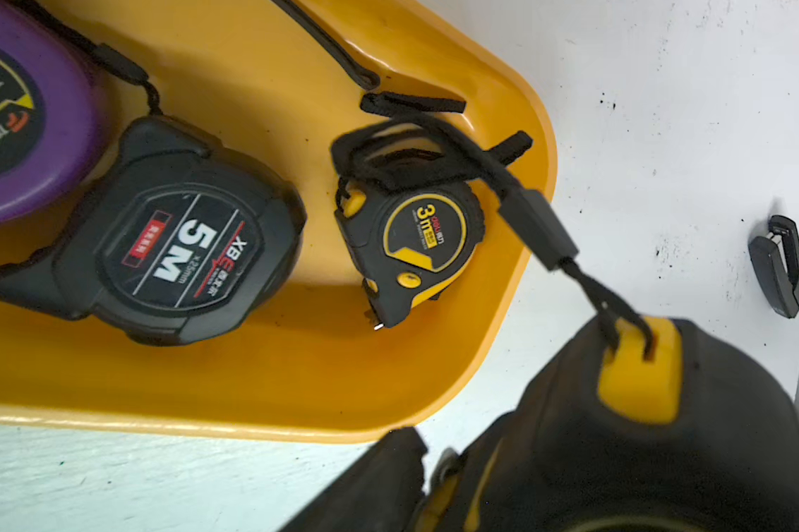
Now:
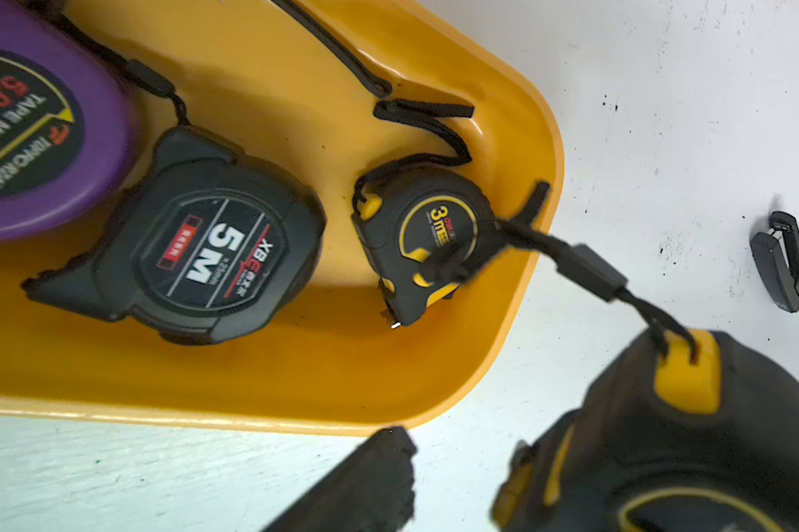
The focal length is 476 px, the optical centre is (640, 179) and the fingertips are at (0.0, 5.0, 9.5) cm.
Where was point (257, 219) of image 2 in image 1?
[231, 215]
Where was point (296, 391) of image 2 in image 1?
[271, 395]
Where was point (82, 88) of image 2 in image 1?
[43, 73]
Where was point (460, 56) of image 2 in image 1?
[451, 49]
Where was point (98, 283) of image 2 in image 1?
[58, 279]
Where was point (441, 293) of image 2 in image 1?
[427, 294]
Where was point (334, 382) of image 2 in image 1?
[312, 386]
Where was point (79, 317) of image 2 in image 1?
[38, 315]
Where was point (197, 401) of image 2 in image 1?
[163, 404]
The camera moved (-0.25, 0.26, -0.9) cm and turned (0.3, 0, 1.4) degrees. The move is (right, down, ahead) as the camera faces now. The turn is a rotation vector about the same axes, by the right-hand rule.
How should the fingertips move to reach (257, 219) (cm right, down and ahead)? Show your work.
In image 1: (231, 215)
Lens distortion: small
With the camera's turn undone = (231, 215) rotated by (-0.3, 0, -1.4) degrees = (232, 227)
Disparity in x = 232 - 257 = -25 px
Pixels from centre = 232 - 640 = -408 px
Depth = (focal length * move right - pixels from centre * move ahead) / disparity = (476 * (-0.25) - (-408) * (-0.9)) / (-25) = (-119 - 367.2) / (-25) = -486.2 / (-25) = 19.4 cm
Right of the camera = (x - centre x) * depth / focal length = (257 - 640) * 19.4 / 476 = -15.6 cm
Down from the camera = (y - centre y) * depth / focal length = (219 - 179) * 19.4 / 476 = 1.6 cm
Offset = (right, down, depth) - fingertips = (-15.6, 1.6, 19.4) - (0.0, 5.0, 9.5) = (-15.6, -3.4, 9.9) cm
Between the fingers? no
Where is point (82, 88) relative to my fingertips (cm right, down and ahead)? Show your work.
In image 1: (43, 73)
Lens distortion: small
With the camera's turn undone = (43, 73) rotated by (-0.3, 0, -1.4) degrees = (41, 90)
Disparity in x = 41 - 82 = -41 px
Pixels from centre = 41 - 640 = -599 px
Depth = (focal length * move right - pixels from centre * move ahead) / disparity = (476 * (-0.25) - (-599) * (-0.9)) / (-41) = (-119 - 539.1) / (-41) = -658.1 / (-41) = 16.1 cm
Right of the camera ~ -18.9 cm
Down from the camera ~ -2.9 cm
Offset = (right, down, depth) - fingertips = (-18.9, -2.9, 16.1) - (0.0, 5.0, 9.5) = (-18.9, -7.9, 6.6) cm
Between the fingers? no
